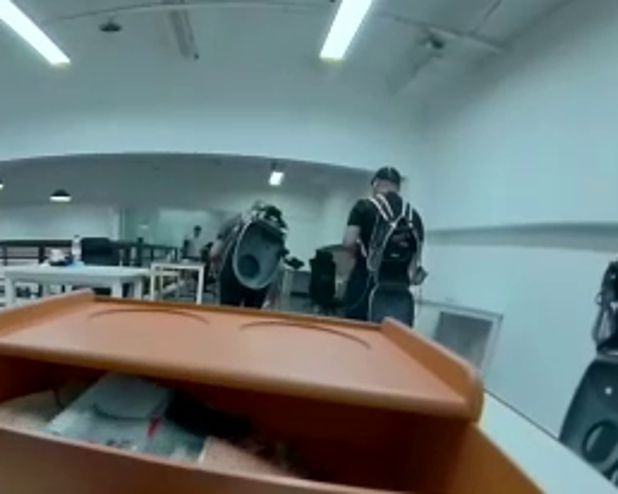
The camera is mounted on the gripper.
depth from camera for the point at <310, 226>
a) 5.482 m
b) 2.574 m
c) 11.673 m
a)

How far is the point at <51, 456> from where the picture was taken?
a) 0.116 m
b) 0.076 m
b)

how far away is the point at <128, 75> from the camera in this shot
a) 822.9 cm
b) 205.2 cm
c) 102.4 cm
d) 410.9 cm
d)

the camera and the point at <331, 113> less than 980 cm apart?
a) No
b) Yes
b)

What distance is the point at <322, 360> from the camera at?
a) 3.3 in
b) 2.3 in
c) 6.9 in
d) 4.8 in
c)

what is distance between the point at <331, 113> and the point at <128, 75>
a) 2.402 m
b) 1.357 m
a)

